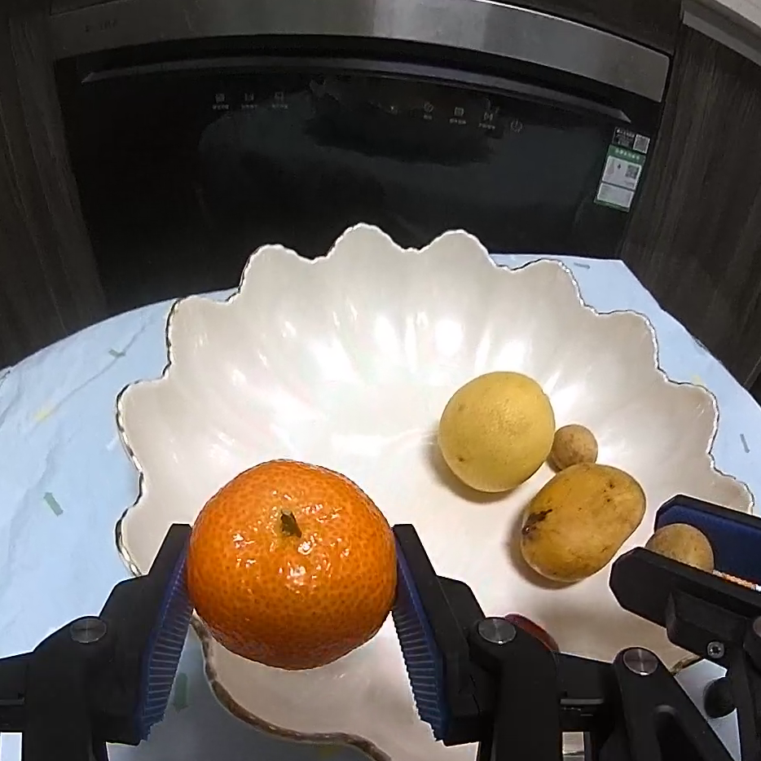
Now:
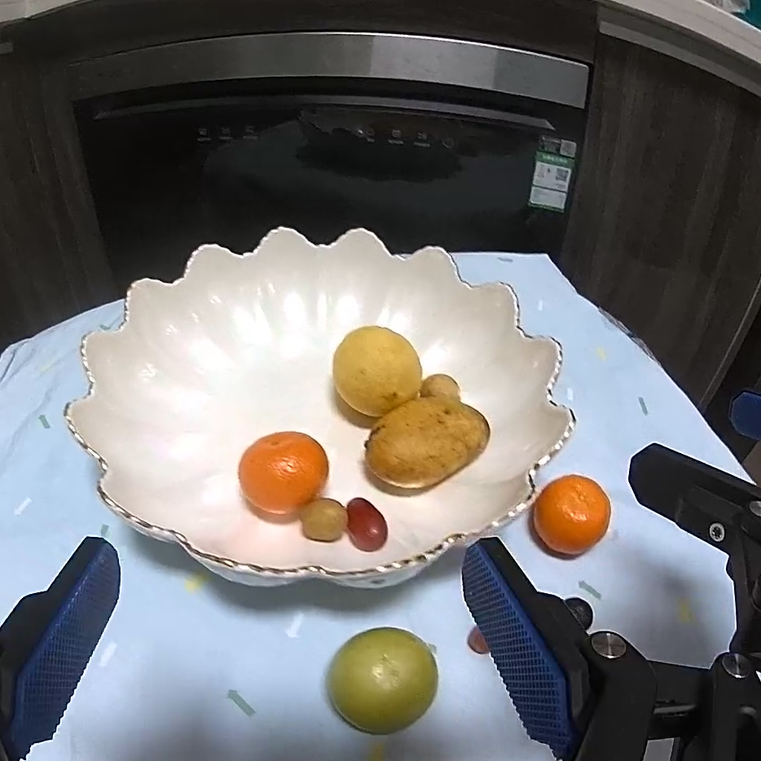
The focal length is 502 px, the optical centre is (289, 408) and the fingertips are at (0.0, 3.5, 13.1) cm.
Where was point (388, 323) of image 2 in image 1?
[502, 356]
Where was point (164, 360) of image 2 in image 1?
[228, 416]
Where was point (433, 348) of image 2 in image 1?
[550, 386]
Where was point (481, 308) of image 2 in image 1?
[611, 341]
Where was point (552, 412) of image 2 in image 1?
[721, 483]
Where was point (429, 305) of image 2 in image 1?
[546, 333]
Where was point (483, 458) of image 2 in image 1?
[637, 533]
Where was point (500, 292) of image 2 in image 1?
[634, 324]
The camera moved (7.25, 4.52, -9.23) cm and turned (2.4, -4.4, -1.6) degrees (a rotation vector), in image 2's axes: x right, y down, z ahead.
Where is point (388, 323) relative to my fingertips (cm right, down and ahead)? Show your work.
In image 1: (502, 356)
Lens distortion: small
With the camera's turn undone = (502, 356) rotated by (-2.4, 4.4, 1.6) degrees = (549, 382)
Disparity in x = 549 - 388 = 161 px
Pixels from centre = 549 - 289 = 260 px
Depth = (focal length × move right - pixels from centre × move ahead) / disparity = (502 × 7.25 - 260 × (-9.23)) / 161 = (3639.5 - (-2399.8)) / 161 = 6039.3 / 161 = 37.5 cm
Right of the camera ≈ 7.5 cm
Down from the camera ≈ -6.5 cm
From the fingertips = (right, down, depth) - fingertips = (7.5, -6.5, 37.5) - (0.0, 3.5, 13.1) = (7.5, -10.0, 24.4) cm
Would closing now pinch that exact spot? no
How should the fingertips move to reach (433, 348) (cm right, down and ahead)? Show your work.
In image 1: (550, 386)
Lens distortion: too large to triangulate
Estimated depth ≈ 34.9 cm
Right of the camera ≈ 10.3 cm
Down from the camera ≈ -4.3 cm
From the fingertips = (right, down, depth) - fingertips = (10.3, -4.3, 34.9) - (0.0, 3.5, 13.1) = (10.3, -7.8, 21.8) cm
Would closing now pinch that exact spot? no
